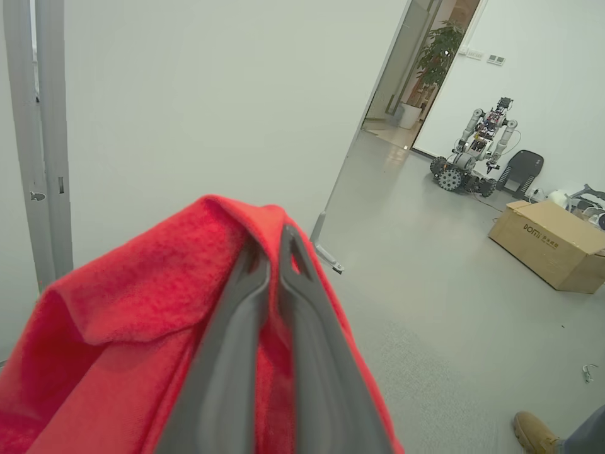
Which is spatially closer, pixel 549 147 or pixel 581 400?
pixel 581 400

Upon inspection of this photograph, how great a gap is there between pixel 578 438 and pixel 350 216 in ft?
5.260

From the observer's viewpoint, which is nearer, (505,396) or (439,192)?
(505,396)

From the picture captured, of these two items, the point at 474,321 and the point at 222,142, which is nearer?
the point at 222,142

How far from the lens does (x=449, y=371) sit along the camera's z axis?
0.663 m

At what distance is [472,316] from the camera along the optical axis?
5.441 ft

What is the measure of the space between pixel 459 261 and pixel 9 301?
2252 millimetres

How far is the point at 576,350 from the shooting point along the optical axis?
1.649 m

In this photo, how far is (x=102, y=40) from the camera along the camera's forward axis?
0.437 metres

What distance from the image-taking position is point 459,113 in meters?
3.952

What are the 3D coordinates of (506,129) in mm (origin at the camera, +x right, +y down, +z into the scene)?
(2195, -1060, 3542)

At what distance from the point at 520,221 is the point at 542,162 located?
182.1 cm

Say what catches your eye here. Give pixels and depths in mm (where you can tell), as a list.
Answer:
- plant (437, 53)
- box (554, 252): 2148 mm

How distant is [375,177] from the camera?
3206 mm

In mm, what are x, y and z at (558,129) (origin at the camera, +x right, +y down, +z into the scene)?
(2708, -1037, 3486)

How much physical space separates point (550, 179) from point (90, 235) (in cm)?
444.5

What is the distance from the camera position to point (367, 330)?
26.09 inches

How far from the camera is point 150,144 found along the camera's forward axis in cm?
60.7
